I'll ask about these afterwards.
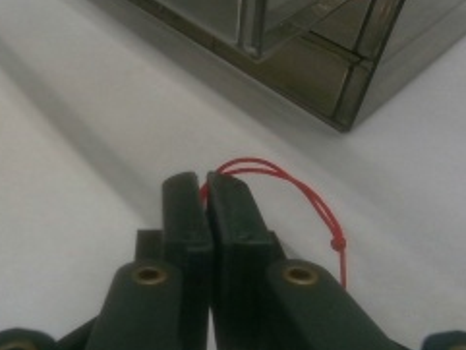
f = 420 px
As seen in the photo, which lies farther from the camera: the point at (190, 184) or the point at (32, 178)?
point at (32, 178)
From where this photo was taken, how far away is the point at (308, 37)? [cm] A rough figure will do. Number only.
17
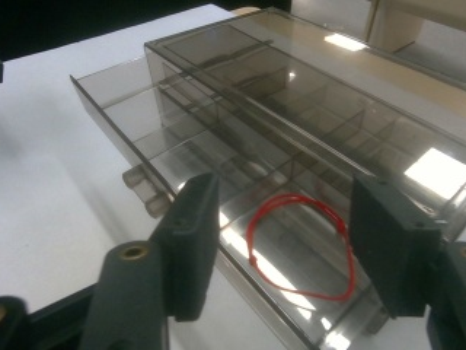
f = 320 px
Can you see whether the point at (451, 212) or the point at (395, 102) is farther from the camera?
point at (395, 102)
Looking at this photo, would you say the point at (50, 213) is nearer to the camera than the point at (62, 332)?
no
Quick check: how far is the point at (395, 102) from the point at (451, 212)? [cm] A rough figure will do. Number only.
10
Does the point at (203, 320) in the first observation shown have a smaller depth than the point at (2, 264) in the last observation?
yes
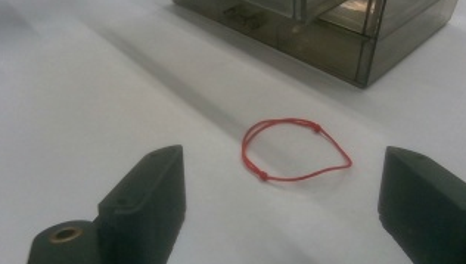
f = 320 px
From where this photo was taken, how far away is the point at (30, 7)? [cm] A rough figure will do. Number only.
38
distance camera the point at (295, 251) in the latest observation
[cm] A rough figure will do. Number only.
14
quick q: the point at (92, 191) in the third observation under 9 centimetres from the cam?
no
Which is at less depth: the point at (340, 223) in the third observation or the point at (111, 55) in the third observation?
point at (340, 223) in the third observation
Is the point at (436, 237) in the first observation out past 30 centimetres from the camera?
no
